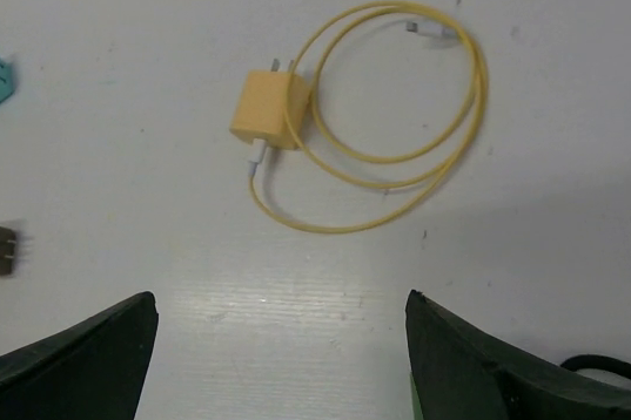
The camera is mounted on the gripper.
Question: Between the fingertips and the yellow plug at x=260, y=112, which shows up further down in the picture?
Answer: the fingertips

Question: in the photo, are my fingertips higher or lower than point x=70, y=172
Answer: lower

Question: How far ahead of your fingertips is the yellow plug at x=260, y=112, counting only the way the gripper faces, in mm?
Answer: 171mm

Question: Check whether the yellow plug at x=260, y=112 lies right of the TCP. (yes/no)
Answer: no

